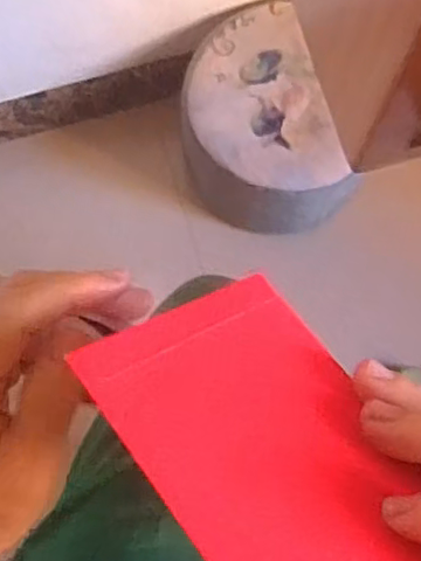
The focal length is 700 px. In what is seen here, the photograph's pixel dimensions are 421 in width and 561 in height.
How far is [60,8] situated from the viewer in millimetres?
901

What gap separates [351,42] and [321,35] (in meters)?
0.020

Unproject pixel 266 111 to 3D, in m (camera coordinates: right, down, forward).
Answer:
(0.071, -0.216, 0.922)

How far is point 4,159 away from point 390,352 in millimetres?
668

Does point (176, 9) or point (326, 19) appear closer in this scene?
point (326, 19)

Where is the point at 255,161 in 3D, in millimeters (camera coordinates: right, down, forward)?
(57, -150, 909)

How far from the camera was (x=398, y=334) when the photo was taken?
996mm

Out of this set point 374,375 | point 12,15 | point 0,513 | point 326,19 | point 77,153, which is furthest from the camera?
point 77,153

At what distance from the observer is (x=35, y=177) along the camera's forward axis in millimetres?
1138

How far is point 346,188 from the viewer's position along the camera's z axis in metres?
0.979

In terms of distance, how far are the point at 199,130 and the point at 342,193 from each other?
0.219 metres

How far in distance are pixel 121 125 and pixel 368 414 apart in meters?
0.952

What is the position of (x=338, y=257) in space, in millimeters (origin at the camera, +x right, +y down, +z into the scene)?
(185, -32, 1025)

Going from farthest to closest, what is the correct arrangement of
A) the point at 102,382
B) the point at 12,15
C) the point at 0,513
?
the point at 12,15 → the point at 0,513 → the point at 102,382

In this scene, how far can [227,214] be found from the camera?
105.9 cm

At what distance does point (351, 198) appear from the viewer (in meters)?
0.994

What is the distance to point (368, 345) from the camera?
102.4 cm

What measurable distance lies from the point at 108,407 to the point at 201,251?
2.940 ft

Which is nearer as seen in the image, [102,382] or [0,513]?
[102,382]

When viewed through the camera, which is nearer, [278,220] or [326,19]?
[326,19]

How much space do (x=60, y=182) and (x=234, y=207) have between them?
0.297 m

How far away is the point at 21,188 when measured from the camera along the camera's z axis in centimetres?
114.6

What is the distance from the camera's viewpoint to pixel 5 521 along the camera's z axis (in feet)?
0.804
